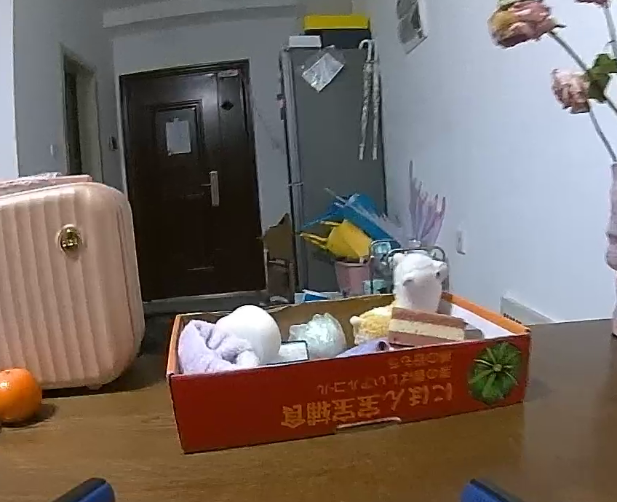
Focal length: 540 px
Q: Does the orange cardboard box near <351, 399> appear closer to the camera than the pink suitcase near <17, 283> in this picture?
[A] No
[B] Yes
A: [B]
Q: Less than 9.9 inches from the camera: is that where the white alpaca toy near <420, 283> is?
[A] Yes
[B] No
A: [B]
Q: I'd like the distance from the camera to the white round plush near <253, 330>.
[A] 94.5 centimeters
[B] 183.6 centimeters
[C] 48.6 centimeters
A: [C]
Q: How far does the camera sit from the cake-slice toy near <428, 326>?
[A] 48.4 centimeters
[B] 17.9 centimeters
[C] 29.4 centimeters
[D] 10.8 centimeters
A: [A]
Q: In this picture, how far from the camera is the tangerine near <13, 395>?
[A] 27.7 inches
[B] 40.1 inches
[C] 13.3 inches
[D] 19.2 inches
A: [D]
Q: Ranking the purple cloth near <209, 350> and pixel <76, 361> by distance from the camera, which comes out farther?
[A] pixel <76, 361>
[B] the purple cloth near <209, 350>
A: [A]
